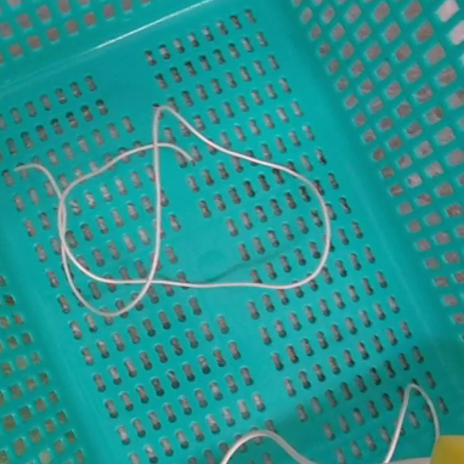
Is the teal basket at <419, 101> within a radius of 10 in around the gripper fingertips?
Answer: yes
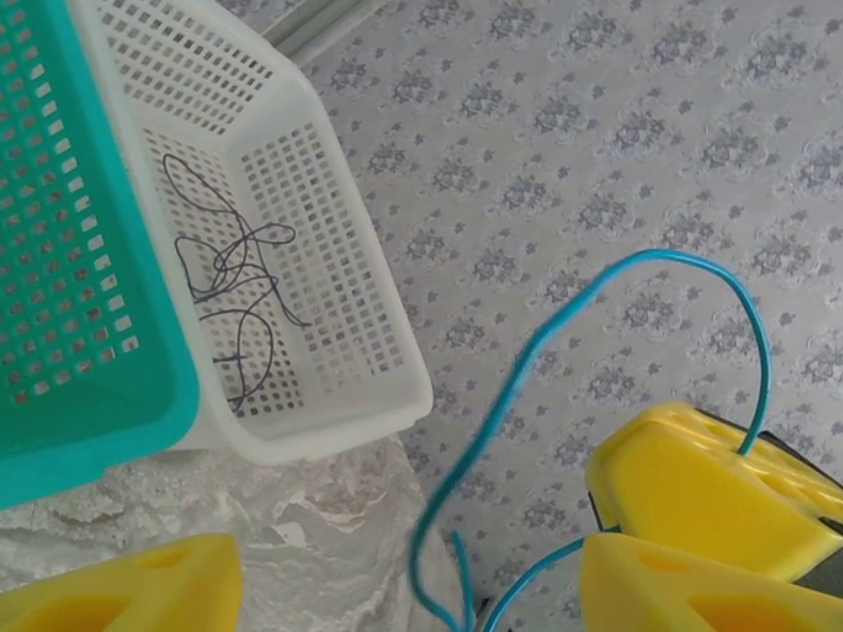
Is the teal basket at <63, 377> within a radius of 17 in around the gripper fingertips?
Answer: yes
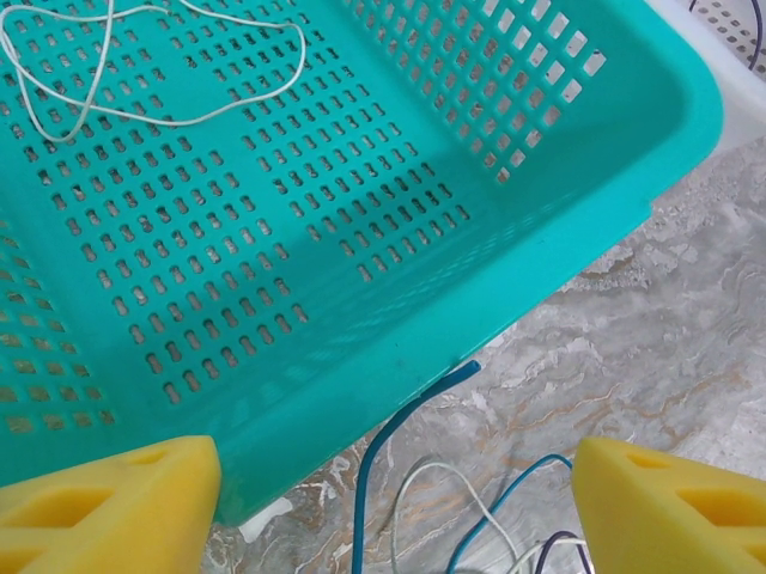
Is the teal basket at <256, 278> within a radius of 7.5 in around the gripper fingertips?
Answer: yes
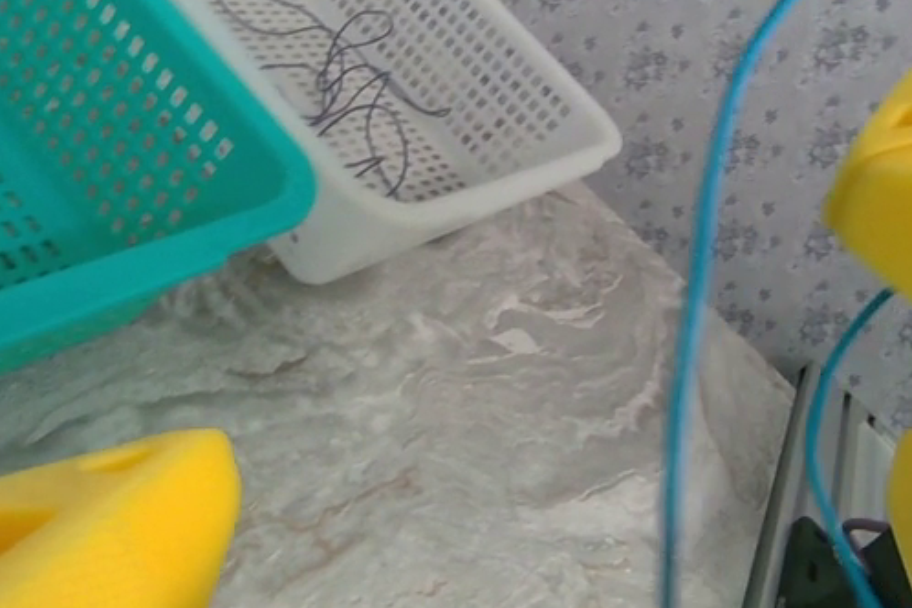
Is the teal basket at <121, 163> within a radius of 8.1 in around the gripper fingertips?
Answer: no
